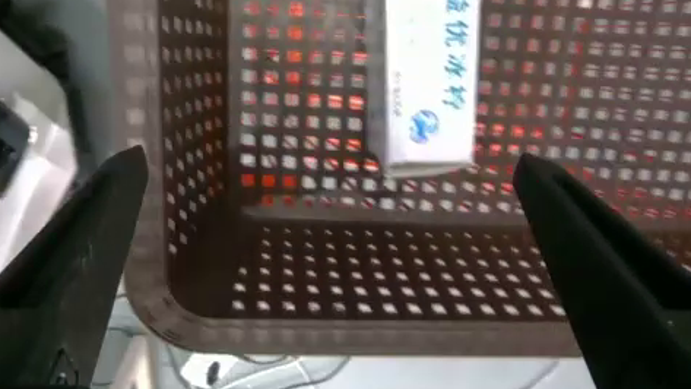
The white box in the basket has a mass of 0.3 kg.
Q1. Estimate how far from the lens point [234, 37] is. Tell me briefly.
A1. 9.1 in, roughly.

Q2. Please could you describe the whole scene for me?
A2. A brown plastic basket full of small holes fills most of the view, and a white box with blue-green Chinese characters lies in it. Something red shows through the holes, and pale cables can be seen on the light surface below the basket. Two black gripper fingers reach in from the left and right edges.

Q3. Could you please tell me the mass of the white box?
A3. It is 0.3 kg.

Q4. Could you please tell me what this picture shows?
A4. It shows a brown perforated plastic basket with a white box inside, seen between two dark gripper fingers.

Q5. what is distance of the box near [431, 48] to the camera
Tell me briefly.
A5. I'd say 7.5 in.

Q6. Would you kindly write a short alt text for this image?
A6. A gripper's view of a white box in a brown mesh basket.

